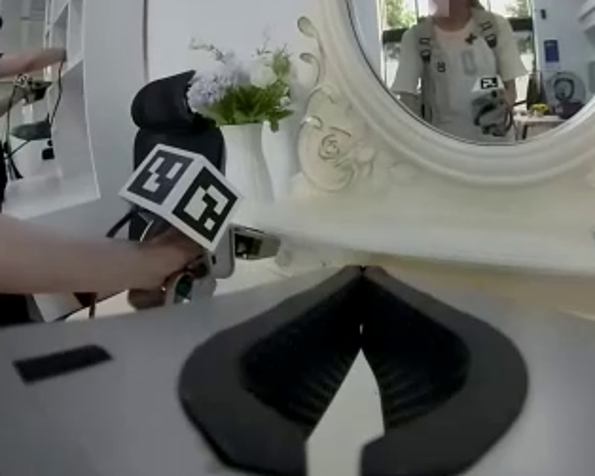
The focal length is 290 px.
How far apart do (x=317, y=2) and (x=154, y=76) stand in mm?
885

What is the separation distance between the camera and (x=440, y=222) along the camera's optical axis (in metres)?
0.372

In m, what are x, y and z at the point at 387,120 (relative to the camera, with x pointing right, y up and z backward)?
(0.126, 0.163, -0.370)

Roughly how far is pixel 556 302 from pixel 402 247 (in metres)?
0.220

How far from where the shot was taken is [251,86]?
42.4 centimetres

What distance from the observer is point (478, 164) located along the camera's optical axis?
32.1 centimetres

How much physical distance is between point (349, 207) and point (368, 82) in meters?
0.207

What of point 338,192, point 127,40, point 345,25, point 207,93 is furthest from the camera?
point 127,40

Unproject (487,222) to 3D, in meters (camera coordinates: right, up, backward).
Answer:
(0.250, 0.005, -0.337)

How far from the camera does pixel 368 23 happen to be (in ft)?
1.140

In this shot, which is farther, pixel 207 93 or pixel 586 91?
pixel 207 93

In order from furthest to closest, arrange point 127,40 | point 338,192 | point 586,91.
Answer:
1. point 127,40
2. point 338,192
3. point 586,91

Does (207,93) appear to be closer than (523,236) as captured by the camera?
No

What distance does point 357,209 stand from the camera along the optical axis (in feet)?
1.531

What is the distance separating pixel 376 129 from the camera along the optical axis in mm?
389

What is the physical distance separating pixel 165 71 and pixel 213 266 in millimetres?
904

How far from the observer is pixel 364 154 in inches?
16.92

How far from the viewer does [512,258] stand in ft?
0.864

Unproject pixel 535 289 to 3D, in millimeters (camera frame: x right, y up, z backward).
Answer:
(308, -94, -322)

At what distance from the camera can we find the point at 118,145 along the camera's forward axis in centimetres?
103.8

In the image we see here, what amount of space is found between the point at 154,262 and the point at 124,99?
1.030m

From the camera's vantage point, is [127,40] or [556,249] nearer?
[556,249]

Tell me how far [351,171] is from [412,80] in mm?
178
